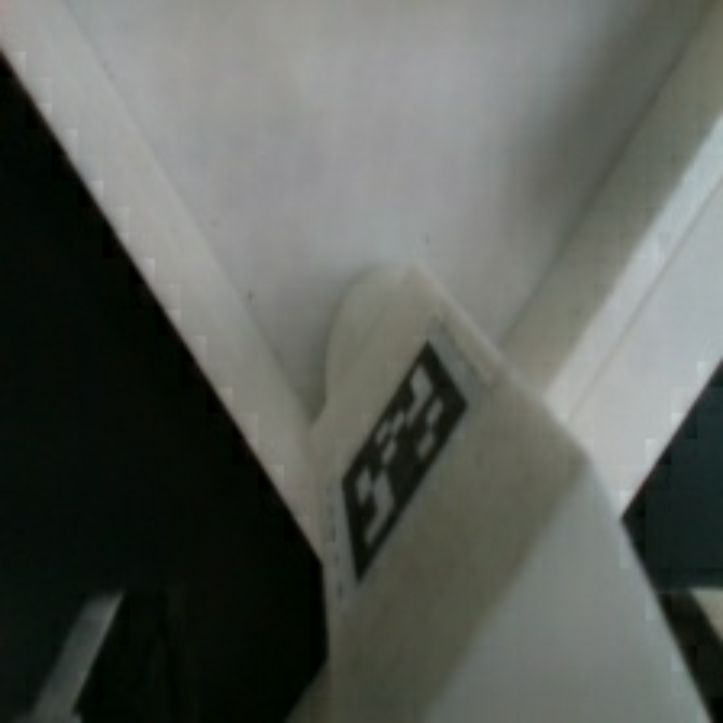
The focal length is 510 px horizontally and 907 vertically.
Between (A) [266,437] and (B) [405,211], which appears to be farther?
(B) [405,211]

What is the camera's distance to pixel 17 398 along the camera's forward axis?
0.427 feet

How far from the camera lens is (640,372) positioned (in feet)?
0.403

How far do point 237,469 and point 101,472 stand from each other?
0.035 m

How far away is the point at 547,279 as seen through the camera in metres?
0.144

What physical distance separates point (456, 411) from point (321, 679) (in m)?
0.095

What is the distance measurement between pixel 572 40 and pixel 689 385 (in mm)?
58

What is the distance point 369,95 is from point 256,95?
0.029 meters

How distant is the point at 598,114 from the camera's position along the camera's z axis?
0.141 metres

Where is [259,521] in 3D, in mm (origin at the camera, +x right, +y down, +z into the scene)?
(-30, 26, 144)

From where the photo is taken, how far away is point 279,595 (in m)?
0.148

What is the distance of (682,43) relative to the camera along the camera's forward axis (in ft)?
0.465

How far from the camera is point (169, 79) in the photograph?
0.409ft

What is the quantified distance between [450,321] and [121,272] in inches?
3.41

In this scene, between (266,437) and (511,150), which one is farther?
(511,150)

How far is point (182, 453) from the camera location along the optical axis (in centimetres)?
13.8

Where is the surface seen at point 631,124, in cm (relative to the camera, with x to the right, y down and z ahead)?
(7.4, -3.6, 14.3)

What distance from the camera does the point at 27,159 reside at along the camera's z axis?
0.402 ft

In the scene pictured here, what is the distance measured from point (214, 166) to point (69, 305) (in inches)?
1.63

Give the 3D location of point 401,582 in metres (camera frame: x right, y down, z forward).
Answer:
(0.004, 0.016, 0.063)
